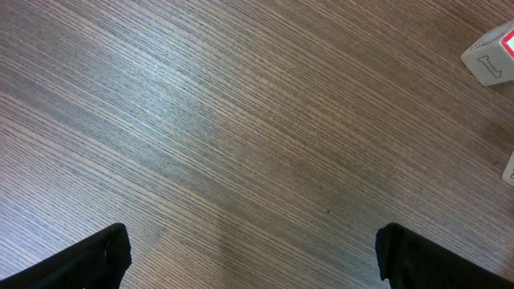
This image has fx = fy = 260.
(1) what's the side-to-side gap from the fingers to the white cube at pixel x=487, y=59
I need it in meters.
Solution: right: 0.157 meters
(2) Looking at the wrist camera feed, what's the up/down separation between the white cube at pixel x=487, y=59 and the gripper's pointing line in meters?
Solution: up: 0.048 meters
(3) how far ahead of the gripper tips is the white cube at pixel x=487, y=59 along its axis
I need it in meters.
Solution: around 0.114 meters
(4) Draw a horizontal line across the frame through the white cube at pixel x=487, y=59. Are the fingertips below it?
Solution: yes
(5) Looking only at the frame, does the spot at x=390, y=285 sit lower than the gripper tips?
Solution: yes
